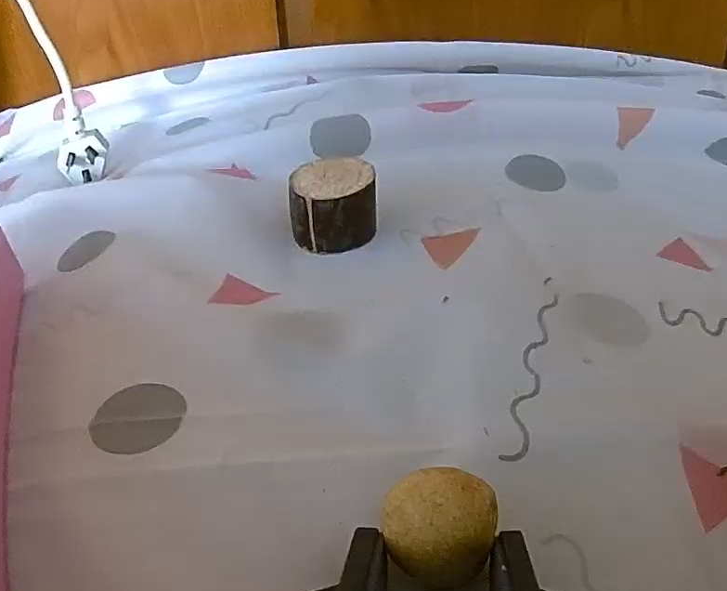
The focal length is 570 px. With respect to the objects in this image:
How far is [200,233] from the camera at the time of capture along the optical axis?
0.776 ft

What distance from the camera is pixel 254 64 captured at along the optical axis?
1.275 feet

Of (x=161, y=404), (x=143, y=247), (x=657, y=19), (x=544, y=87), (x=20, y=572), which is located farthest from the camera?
(x=657, y=19)

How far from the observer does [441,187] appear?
0.872 feet

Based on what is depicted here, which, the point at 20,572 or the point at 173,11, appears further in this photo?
the point at 173,11

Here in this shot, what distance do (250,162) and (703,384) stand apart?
0.23m

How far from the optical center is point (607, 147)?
29.3 cm

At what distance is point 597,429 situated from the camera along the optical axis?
145mm

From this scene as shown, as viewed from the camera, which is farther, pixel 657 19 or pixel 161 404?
pixel 657 19

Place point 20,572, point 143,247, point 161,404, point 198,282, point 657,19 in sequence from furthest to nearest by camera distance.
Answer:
1. point 657,19
2. point 143,247
3. point 198,282
4. point 161,404
5. point 20,572

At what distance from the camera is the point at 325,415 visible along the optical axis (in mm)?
154

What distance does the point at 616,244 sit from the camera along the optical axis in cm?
22.5

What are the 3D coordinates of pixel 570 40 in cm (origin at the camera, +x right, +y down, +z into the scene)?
(16.1, -21.8, 41.9)

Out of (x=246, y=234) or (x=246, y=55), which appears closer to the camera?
(x=246, y=234)

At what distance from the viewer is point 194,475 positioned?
139 mm

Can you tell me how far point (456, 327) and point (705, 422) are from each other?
85 millimetres

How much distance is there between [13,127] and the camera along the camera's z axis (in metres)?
0.37

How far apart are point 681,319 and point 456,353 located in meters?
0.09

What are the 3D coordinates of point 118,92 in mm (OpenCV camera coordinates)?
(-183, -156, 379)

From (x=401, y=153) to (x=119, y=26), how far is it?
27.5cm

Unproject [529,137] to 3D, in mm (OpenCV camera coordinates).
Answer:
(86, -87, 290)

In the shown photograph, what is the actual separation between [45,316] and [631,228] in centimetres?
25.1

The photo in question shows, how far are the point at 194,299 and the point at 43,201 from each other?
0.13 m
